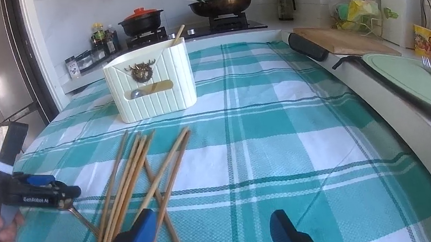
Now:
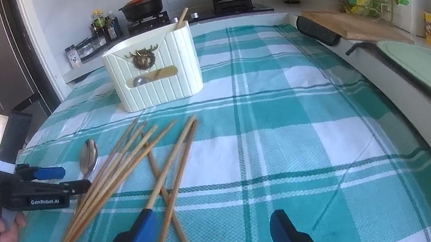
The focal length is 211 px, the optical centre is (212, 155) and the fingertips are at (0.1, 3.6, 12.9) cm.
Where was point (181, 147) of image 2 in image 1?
[174, 155]
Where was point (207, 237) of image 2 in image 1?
[197, 234]
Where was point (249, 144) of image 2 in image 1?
[237, 152]
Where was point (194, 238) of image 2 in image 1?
[184, 235]
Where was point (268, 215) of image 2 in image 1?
[254, 215]
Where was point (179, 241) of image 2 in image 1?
[170, 238]
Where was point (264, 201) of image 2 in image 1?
[250, 202]
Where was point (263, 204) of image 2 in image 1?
[249, 205]
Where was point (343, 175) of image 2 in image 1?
[325, 179]
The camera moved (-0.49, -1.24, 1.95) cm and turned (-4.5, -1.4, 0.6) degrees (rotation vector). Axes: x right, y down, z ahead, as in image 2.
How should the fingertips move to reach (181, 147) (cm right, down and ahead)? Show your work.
Match in image 1: (174, 155)
Lens distortion: small
Corrected for the turn = (174, 155) rotated by (4.5, 1.4, -0.6) degrees = (179, 139)
Shift in y = 139 - 147 = -8 px, too small to triangulate
Depth by eye ~ 27.2 cm
Right of the camera = (x - centre x) * depth / focal length = (181 - 212) * 27.2 / 211 = -4.0 cm
Down from the camera = (y - centre y) * depth / focal length = (147 - 155) * 27.2 / 211 = -1.0 cm
Offset = (right, down, depth) - fingertips = (-4.0, -1.0, 27.2) - (0.1, 3.6, 12.9) = (-4.1, -4.6, 14.3) cm
Between the fingers? no
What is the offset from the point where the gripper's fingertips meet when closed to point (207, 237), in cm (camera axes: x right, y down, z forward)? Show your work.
Match in image 1: (197, 234)
Lens distortion: small
Corrected for the turn = (197, 234) rotated by (4.5, 1.4, -0.6) degrees = (203, 216)
Shift in y = 216 - 237 = -21 px
Pixels from centre = 216 - 155 = 61 px
Depth = (focal length * move down - pixels from centre * move ahead) / shift = (211 * (-1.24) - 61 * 1.95) / (-21) = (-261.64 - 118.95) / (-21) = -380.59 / (-21) = 18.1 cm
Right of the camera ~ -0.4 cm
Down from the camera ~ 7.4 cm
Offset = (right, down, depth) - fingertips = (-0.4, 7.4, 18.1) - (0.1, 3.6, 12.9) = (-0.5, 3.8, 5.2) cm
Between the fingers? no
